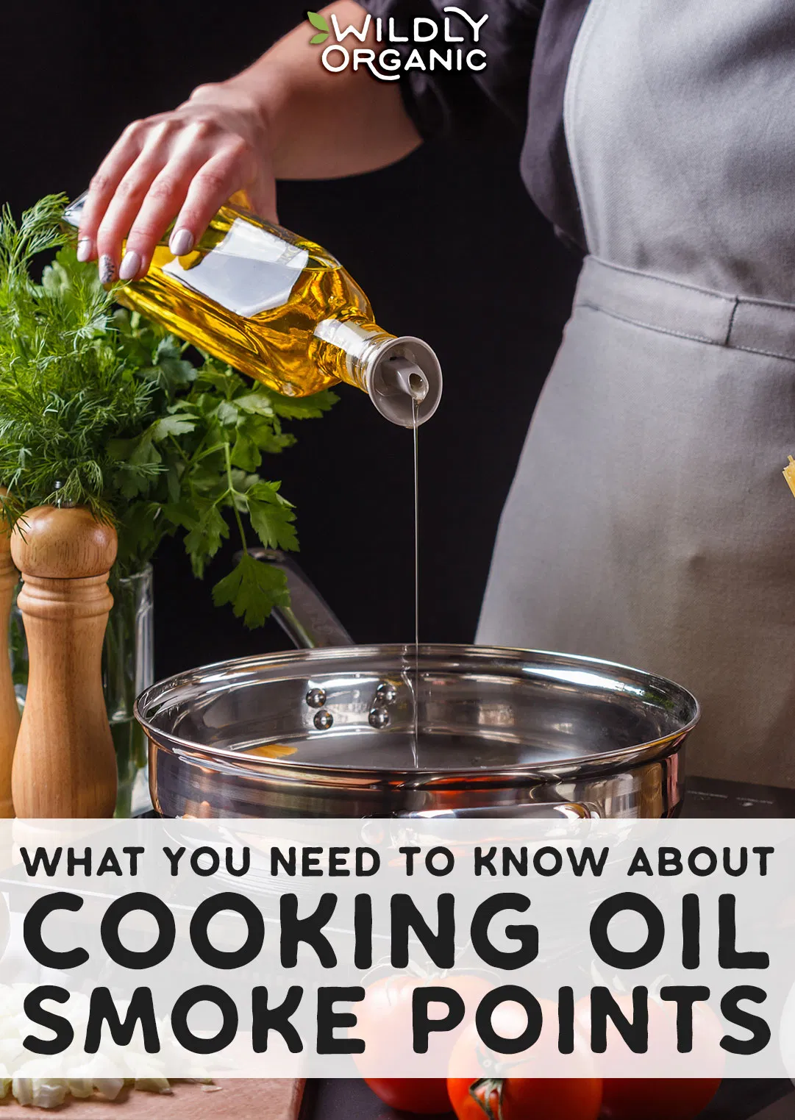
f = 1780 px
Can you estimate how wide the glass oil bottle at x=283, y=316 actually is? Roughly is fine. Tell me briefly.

It measures about 3 inches.

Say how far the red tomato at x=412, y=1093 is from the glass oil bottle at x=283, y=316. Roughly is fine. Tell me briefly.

It comes to 15 inches.

